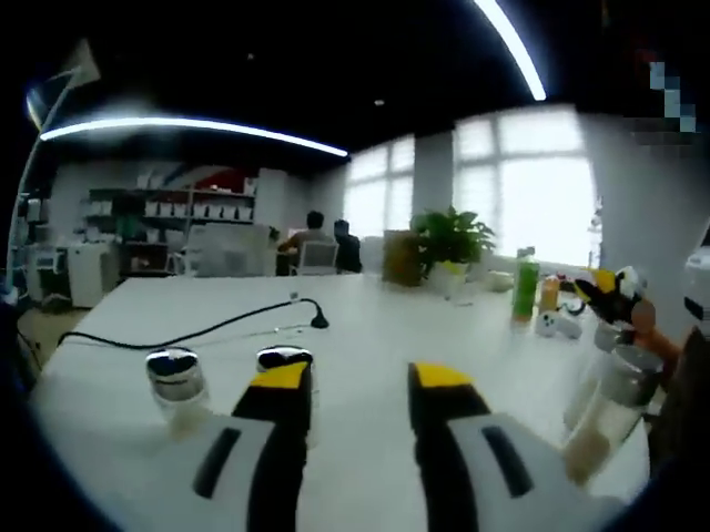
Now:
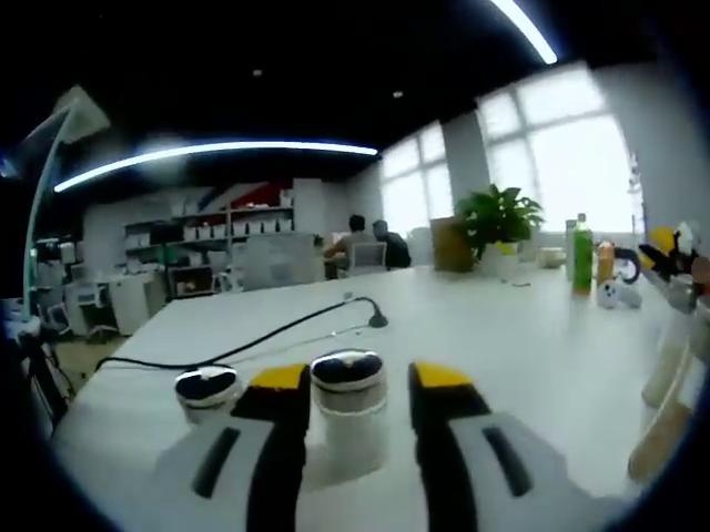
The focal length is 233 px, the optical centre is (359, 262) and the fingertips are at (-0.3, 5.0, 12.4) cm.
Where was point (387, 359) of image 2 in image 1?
[323, 359]
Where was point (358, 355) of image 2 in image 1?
[293, 351]
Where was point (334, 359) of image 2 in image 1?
[275, 353]
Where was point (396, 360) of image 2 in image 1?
[331, 360]
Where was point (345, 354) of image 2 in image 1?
[285, 349]
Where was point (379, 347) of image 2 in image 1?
[317, 347]
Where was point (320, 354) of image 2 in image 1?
[263, 347]
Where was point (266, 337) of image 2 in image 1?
[217, 326]
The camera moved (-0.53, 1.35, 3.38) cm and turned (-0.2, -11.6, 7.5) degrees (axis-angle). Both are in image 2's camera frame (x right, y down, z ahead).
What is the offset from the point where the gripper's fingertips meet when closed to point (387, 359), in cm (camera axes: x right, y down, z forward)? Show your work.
Same point in image 1: (323, 359)
Lens distortion: small
Without the rotation = (323, 359) rotated by (0.2, 11.6, -7.5) degrees = (383, 358)
Shift in x = 383 - 387 = -4 px, too small to triangulate
Estimated depth ≈ 30.5 cm
Right of the camera ≈ 3.9 cm
Down from the camera ≈ 13.7 cm
Offset = (right, down, depth) - fingertips = (3.9, 13.7, 30.5) - (-0.3, 5.0, 12.4) = (4.2, 8.7, 18.1) cm
If I closed now, would that point be between the fingertips? no
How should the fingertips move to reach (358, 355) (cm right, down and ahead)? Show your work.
Same point in image 1: (293, 351)
Lens distortion: small
Without the rotation = (293, 351) rotated by (0.2, 11.6, -7.5) degrees = (353, 352)
Shift in x = 353 - 358 = -5 px, too small to triangulate
Estimated depth ≈ 14.1 cm
Right of the camera ≈ -0.1 cm
Down from the camera ≈ 6.0 cm
Offset = (right, down, depth) - fingertips = (-0.1, 6.0, 14.1) - (-0.3, 5.0, 12.4) = (0.2, 1.0, 1.7) cm
If I closed now, would that point be between the fingertips? no
